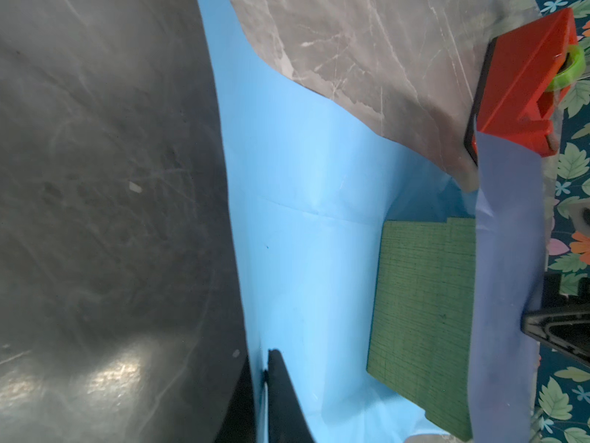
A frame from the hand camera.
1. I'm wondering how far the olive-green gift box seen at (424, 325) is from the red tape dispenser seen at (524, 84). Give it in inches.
About 11.2 inches
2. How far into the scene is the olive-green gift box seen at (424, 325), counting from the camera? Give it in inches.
About 7.6 inches
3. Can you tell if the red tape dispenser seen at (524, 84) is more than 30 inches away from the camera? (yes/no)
No
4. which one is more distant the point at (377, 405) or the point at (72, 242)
The point at (377, 405)
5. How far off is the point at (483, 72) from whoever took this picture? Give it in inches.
About 13.6 inches
